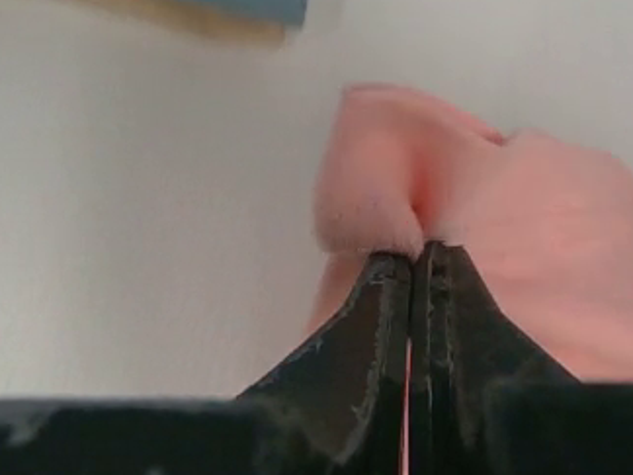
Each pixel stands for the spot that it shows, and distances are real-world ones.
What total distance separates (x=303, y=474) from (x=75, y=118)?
14.75 inches

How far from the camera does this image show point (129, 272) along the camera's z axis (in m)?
0.39

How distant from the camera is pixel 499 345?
0.10 m

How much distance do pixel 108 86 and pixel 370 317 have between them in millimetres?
314

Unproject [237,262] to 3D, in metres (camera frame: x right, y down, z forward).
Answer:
(-0.034, 0.011, 0.397)

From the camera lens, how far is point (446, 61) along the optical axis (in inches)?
16.15

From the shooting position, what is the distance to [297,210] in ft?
1.31

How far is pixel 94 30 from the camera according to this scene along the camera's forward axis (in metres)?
0.40

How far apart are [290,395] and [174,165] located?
1.055ft

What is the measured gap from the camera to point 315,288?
0.40 m

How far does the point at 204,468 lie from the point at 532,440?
0.01 metres

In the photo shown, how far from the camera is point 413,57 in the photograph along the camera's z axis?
409 mm

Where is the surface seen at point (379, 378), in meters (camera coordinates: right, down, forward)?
(0.007, 0.014, 0.088)

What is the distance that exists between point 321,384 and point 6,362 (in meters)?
0.33

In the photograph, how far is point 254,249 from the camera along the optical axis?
0.40 m

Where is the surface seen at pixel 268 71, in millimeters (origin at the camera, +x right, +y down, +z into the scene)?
(-21, -79, 402)

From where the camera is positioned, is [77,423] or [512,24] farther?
[512,24]

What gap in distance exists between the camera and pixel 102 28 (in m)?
0.40

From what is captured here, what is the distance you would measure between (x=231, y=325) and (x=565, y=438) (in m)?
0.37
